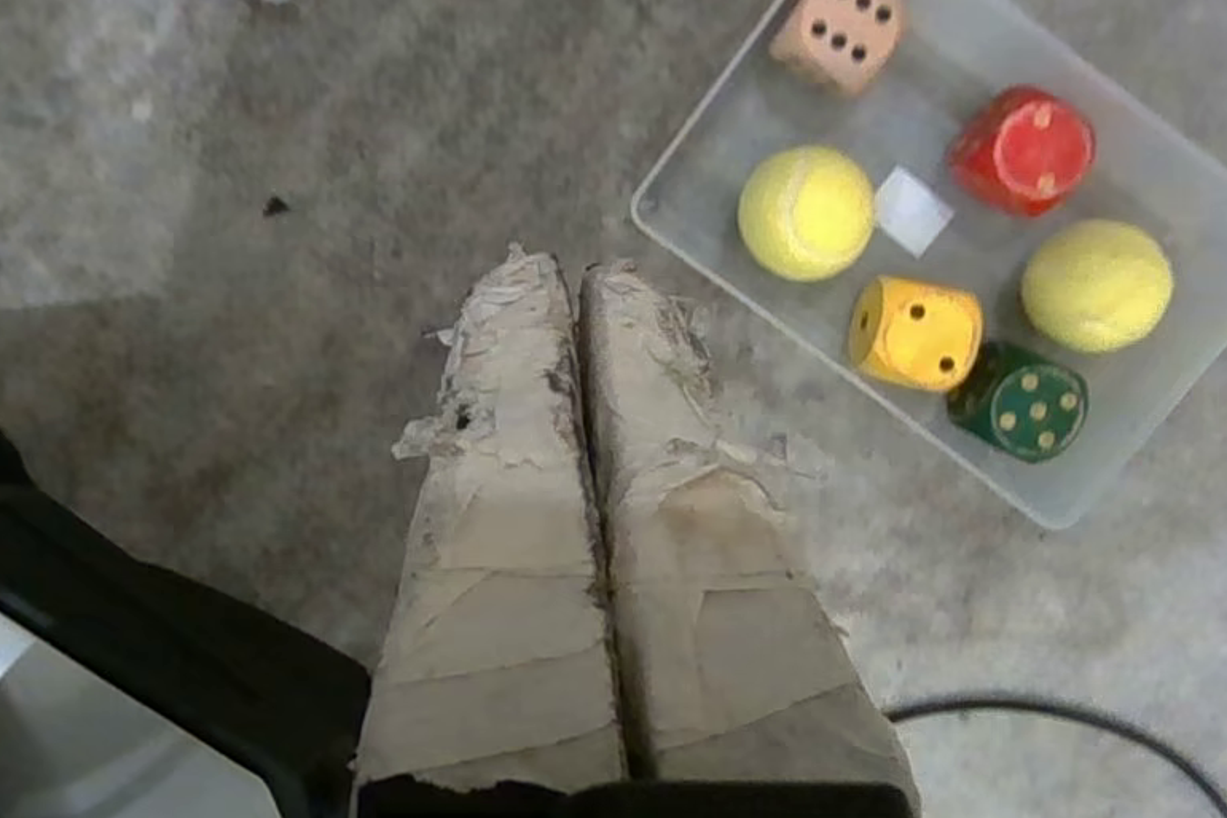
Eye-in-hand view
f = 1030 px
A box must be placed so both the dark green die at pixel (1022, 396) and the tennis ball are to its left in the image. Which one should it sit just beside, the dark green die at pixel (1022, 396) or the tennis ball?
the dark green die
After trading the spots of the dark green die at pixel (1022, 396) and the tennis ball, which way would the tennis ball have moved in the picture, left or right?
right
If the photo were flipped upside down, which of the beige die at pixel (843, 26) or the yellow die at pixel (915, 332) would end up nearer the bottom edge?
the beige die
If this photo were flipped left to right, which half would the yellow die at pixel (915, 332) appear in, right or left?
left
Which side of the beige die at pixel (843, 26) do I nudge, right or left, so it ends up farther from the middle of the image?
left
